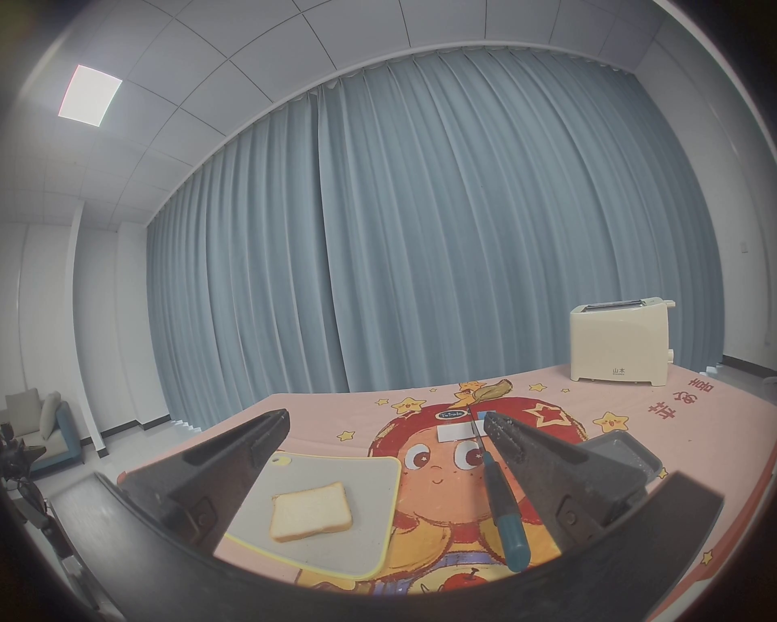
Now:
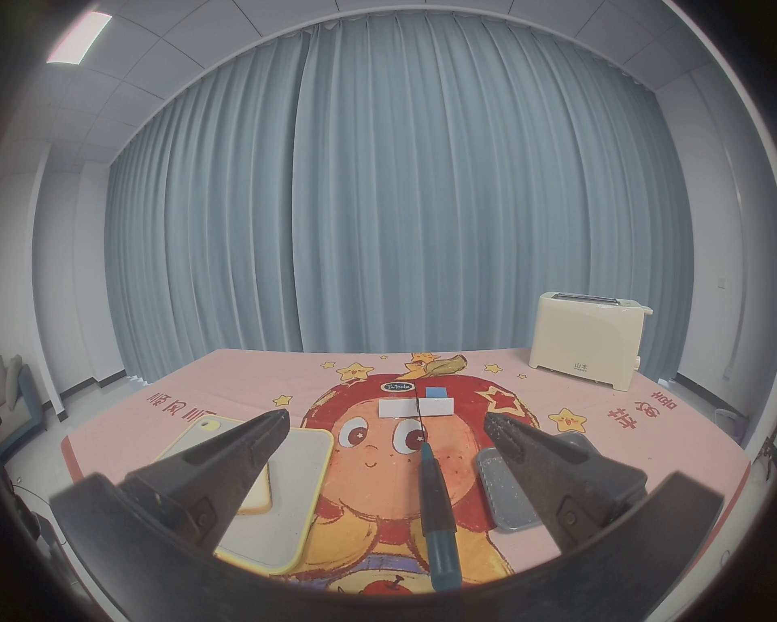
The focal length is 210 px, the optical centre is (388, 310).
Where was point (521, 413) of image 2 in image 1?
[567, 423]
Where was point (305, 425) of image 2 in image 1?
[372, 455]
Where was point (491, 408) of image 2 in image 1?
[539, 423]
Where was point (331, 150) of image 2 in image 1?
[357, 204]
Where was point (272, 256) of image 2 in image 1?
[314, 305]
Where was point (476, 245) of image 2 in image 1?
[504, 272]
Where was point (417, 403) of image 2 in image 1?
[471, 426]
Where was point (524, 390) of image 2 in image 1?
[569, 402]
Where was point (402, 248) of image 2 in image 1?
[434, 286]
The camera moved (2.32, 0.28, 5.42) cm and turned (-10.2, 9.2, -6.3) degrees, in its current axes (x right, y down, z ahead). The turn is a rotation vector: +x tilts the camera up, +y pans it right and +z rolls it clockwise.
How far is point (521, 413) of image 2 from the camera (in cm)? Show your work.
Match in image 1: (567, 423)
Lens distortion: too large to triangulate
Depth: about 27.1 cm
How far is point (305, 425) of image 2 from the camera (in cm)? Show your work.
Match in image 1: (372, 455)
Lens distortion: too large to triangulate
Depth: about 28.2 cm
